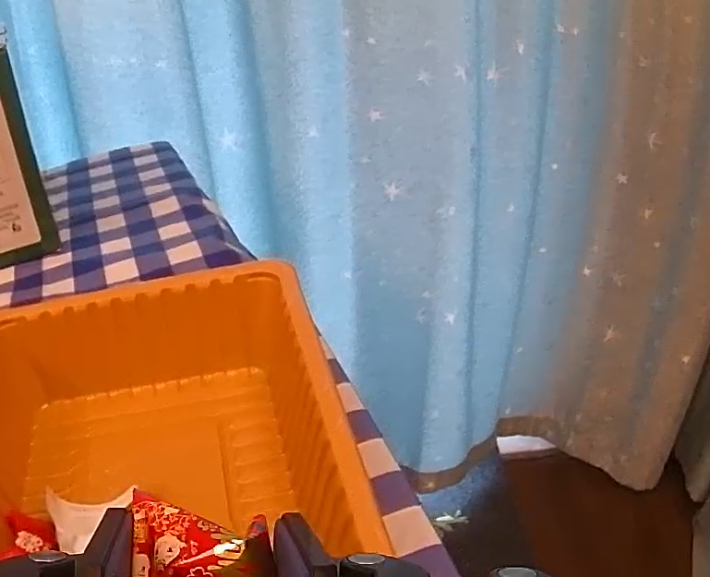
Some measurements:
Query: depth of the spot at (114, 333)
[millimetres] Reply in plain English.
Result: The spot at (114, 333) lies at roughly 427 mm from the camera.
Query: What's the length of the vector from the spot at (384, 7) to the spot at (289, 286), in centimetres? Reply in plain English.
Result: Going straight from the spot at (384, 7) to the spot at (289, 286) covers 54.4 cm.
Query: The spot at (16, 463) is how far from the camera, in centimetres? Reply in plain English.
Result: Seen from the camera, the spot at (16, 463) lies at a depth of 36.7 cm.
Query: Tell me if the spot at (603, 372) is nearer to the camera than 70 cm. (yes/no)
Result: no
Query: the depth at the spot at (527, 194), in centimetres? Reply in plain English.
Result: Looking through the camera, the spot at (527, 194) is about 101.9 cm away.
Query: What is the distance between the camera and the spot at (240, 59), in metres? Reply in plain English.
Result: The camera is separated from the spot at (240, 59) by 0.884 m.
